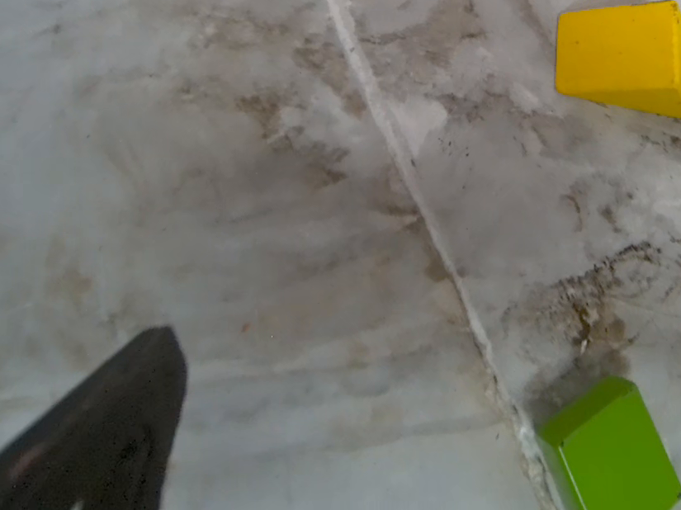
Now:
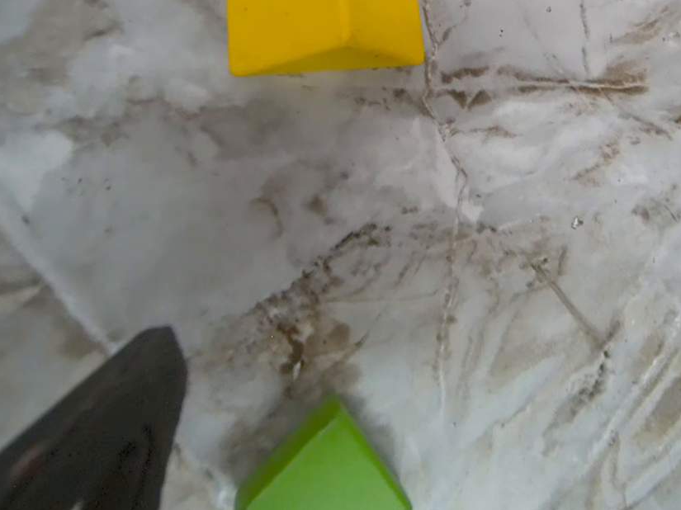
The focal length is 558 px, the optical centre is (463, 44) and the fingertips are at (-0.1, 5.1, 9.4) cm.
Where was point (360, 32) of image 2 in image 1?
[680, 82]
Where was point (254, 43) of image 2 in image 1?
[581, 70]
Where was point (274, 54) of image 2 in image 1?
[599, 83]
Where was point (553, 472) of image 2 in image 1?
out of view
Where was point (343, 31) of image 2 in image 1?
[675, 78]
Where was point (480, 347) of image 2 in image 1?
out of view
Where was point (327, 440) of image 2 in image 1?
[621, 409]
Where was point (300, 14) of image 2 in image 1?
[632, 56]
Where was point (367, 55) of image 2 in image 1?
[675, 102]
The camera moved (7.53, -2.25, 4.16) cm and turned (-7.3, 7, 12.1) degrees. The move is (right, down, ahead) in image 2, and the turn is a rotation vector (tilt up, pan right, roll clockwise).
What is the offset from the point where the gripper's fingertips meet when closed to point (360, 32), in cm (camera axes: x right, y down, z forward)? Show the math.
Same point in image 1: (680, 82)
Lens distortion: small
With the camera's turn undone = (680, 82) rotated by (7.3, -7, -12.1) degrees = (601, -27)
Shift in x = 601 - 360 = 241 px
Pixels from centre = 601 - 463 = 138 px
Depth = (focal length * move right - pixels from centre * move ahead) / shift = (558 * 7.53 - 138 * 4.16) / 241 = (4201.74 - 574.08) / 241 = 3627.66 / 241 = 15.1 cm
Right of the camera = (x - centre x) * depth / focal length = (360 - 463) * 15.1 / 558 = -2.8 cm
Down from the camera = (y - centre y) * depth / focal length = (32 - 44) * 15.1 / 558 = -0.3 cm
Offset = (right, down, depth) - fingertips = (-2.8, -0.3, 15.1) - (-0.1, 5.1, 9.4) = (-2.7, -5.4, 5.7) cm
Is that point where the fingertips would close? no
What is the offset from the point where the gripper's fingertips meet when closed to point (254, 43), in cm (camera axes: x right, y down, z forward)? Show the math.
Same point in image 1: (581, 70)
Lens distortion: small
With the camera's turn undone = (581, 70) rotated by (7.3, -7, -12.1) degrees = (507, -18)
Shift in x = 507 - 254 = 253 px
Pixels from centre = 507 - 463 = 44 px
Depth = (focal length * move right - pixels from centre * move ahead) / shift = (558 * 7.53 - 44 * 4.16) / 253 = (4201.74 - 183.04) / 253 = 4018.7 / 253 = 15.9 cm
Right of the camera = (x - centre x) * depth / focal length = (254 - 463) * 15.9 / 558 = -6.0 cm
Down from the camera = (y - centre y) * depth / focal length = (43 - 44) * 15.9 / 558 = 0.0 cm
Offset = (right, down, depth) - fingertips = (-6.0, 0.0, 15.9) - (-0.1, 5.1, 9.4) = (-5.9, -5.1, 6.5) cm
Is that point where the fingertips would close? no
